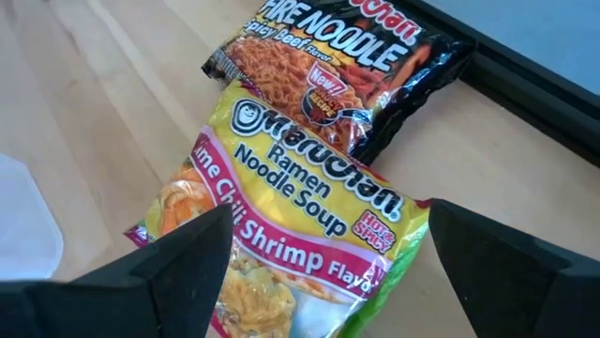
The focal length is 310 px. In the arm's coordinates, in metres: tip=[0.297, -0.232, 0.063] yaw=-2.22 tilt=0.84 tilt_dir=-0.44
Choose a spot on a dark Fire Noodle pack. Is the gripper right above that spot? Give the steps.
Dark Fire Noodle pack: at (342, 56)
Where the gripper would land: (338, 238)
Gap right in the picture ≈ 0.009 m
Gap up in the picture ≈ 0.106 m
Picture right, in the arm's axes = (cos(yaw), sin(yaw)) = (cos(-2.22), sin(-2.22)) = (-0.605, -0.797)
Picture up, in the arm's axes = (-sin(yaw), cos(yaw)) = (0.797, -0.605)
Move = gap right * picture right + gap up * picture up = 0.009 * (-0.605, -0.797) + 0.106 * (0.797, -0.605) = (0.079, -0.071) m
New position = tip + move = (0.297, -0.232) + (0.079, -0.071) = (0.376, -0.303) m
Length of the move = sqrt(0.079^2 + (-0.071)^2) = 0.106 m
Lined up (within 0.02 m)? 0.106 >= 0.02, so no
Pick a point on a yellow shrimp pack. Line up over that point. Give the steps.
Yellow shrimp pack: at (292, 238)
Where the gripper would land: (338, 238)
Gap right in the picture ≈ -0.022 m
Gap up in the picture ≈ 0.001 m
Picture right, in the arm's axes = (cos(yaw), sin(yaw)) = (cos(-2.22), sin(-2.22)) = (-0.605, -0.797)
Picture up, in the arm's axes = (-sin(yaw), cos(yaw)) = (0.797, -0.605)
Move = gap right * picture right + gap up * picture up = -0.022 * (-0.605, -0.797) + 0.001 * (0.797, -0.605) = (0.014, 0.017) m
New position = tip + move = (0.297, -0.232) + (0.014, 0.017) = (0.311, -0.215) m
Length of the move = sqrt(0.014^2 + 0.017^2) = 0.022 m
Lined up already (within 0.02 m)? 0.022 >= 0.02, so no
